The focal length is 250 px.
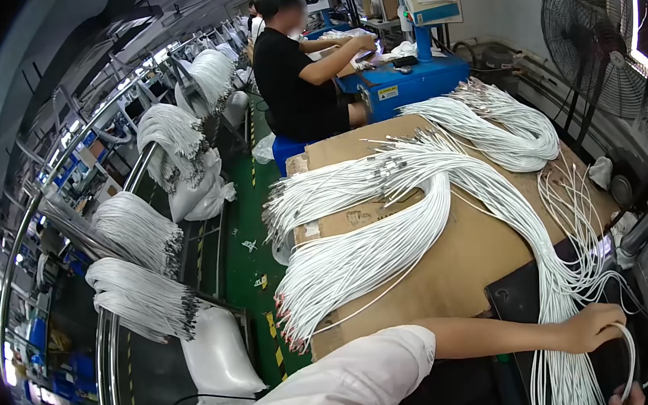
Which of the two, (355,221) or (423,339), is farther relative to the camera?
(355,221)

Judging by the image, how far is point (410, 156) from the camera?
481 millimetres

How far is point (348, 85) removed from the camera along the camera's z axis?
3.667ft

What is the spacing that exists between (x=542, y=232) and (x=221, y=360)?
1.334 metres

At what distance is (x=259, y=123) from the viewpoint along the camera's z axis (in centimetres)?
343.0

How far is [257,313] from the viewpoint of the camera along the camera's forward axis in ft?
4.460

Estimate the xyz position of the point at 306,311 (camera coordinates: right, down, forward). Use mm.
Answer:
(-36, 212, 445)

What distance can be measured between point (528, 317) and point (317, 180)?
556 mm

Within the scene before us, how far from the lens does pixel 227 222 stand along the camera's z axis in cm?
199.4

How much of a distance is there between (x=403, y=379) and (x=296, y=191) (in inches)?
19.43

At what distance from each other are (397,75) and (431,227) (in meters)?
0.733

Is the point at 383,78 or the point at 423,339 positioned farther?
the point at 383,78

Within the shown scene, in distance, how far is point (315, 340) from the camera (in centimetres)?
42.1

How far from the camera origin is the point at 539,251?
30.3 centimetres

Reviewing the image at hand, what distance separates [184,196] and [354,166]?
1.580 metres

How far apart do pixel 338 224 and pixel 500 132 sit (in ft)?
1.560

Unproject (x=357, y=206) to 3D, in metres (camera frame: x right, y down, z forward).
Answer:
(0.078, 0.008, 0.573)

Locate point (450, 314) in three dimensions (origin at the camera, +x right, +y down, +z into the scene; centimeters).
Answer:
(22.1, 19.9, 36.1)

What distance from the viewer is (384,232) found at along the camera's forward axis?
0.446m

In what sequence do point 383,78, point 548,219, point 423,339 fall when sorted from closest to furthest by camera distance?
1. point 423,339
2. point 548,219
3. point 383,78

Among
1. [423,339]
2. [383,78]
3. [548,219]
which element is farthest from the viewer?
[383,78]

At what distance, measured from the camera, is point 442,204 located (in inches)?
17.14
